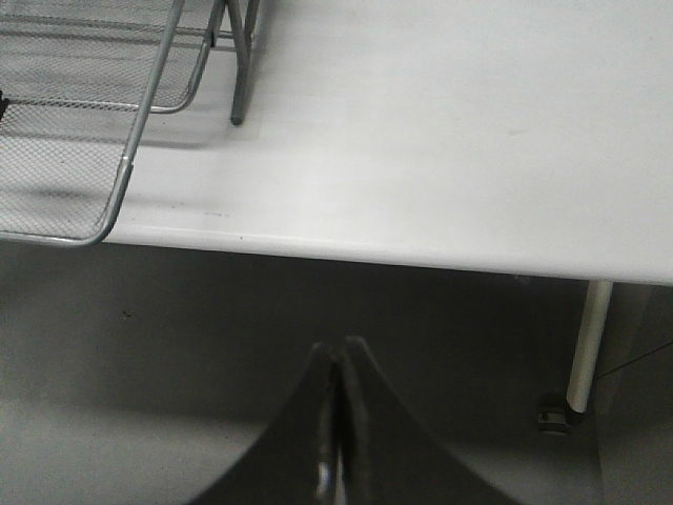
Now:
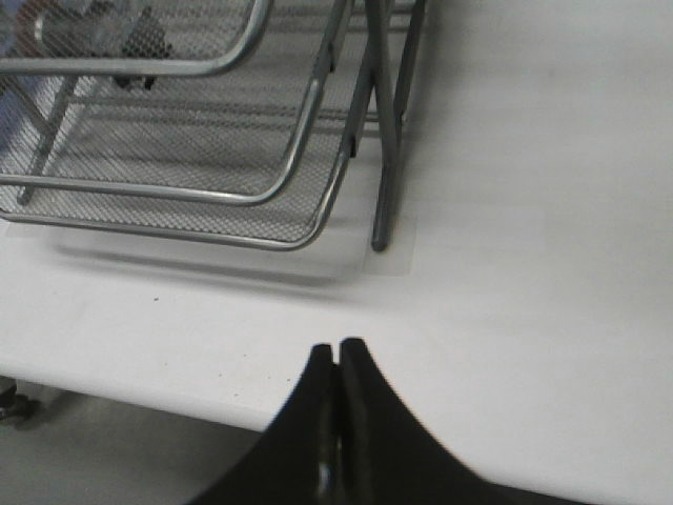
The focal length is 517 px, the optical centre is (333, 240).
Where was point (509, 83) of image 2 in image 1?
[326, 18]
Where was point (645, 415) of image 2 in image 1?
[395, 208]
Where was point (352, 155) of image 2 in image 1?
[212, 46]
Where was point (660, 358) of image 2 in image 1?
[406, 178]
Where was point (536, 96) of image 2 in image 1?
[343, 27]
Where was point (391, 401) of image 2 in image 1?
on the gripper
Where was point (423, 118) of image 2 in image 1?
[267, 39]
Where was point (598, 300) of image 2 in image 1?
[374, 149]
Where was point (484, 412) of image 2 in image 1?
[304, 215]
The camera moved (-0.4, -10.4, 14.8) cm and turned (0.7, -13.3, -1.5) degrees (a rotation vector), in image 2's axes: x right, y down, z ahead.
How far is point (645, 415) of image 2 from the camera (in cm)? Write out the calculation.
In image 1: (395, 208)
Lens distortion: small
Corrected for the turn = (395, 208) rotated by (-0.7, 13.3, 1.5) degrees = (523, 216)
Shift in y = 216 − 415 = -199 px
Pixels from centre = 216 − 240 = -24 px
Depth = (focal length × move down − pixels from centre × move ahead) ÷ shift = (517 × (-10.4) − (-24) × 14.8) ÷ (-199) = (-5376.8 − (-355.2)) ÷ (-199) = -5021.6 ÷ (-199) = 25.2 cm
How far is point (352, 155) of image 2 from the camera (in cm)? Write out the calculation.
In image 1: (212, 46)
Lens distortion: small
Corrected for the turn = (212, 46) rotated by (-0.7, 13.3, 1.5) degrees = (339, 57)
Shift in y = 57 − 155 = -98 px
Pixels from centre = 57 − 240 = -183 px
Depth = (focal length × move down − pixels from centre × move ahead) ÷ shift = (517 × (-10.4) − (-183) × 14.8) ÷ (-98) = (-5376.8 − (-2708.4)) ÷ (-98) = -2668.4 ÷ (-98) = 27.2 cm
